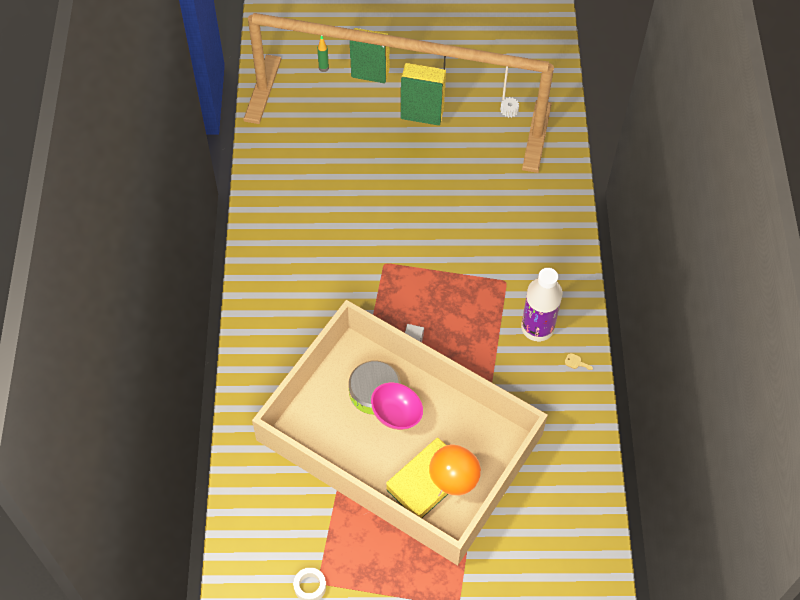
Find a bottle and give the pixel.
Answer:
(542, 306)

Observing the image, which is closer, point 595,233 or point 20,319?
point 20,319

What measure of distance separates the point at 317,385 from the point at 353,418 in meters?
0.084

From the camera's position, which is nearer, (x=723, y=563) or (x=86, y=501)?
(x=86, y=501)

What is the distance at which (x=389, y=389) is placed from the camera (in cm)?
202.8

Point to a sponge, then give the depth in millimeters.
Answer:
[369, 60], 2262 millimeters

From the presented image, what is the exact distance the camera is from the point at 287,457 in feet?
6.602

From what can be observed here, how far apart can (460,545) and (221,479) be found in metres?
0.402

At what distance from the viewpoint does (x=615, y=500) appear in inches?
78.40

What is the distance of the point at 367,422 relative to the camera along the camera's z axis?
2.051 metres

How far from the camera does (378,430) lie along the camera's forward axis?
2.044 m

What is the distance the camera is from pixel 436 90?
2.237 meters

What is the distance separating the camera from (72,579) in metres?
1.784

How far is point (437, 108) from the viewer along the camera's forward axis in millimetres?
2279

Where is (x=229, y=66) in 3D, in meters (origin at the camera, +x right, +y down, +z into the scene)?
(-0.478, -0.654, 3.559)

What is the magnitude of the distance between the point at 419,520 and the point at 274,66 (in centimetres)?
97.2

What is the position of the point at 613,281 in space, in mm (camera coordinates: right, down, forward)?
(540, -47, 3212)

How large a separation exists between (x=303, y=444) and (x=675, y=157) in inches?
39.69

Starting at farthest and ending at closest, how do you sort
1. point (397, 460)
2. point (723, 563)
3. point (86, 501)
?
point (723, 563)
point (397, 460)
point (86, 501)
